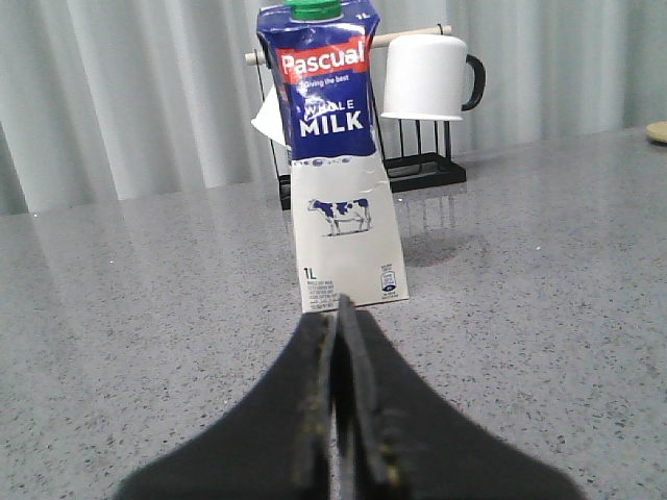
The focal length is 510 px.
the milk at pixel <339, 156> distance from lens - 0.31 m
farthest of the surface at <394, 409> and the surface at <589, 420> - the surface at <589, 420>
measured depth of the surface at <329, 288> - 0.34 m
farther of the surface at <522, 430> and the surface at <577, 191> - the surface at <577, 191>
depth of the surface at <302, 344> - 0.09 m
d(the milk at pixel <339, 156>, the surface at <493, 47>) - 0.54 m
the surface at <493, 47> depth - 0.74 m
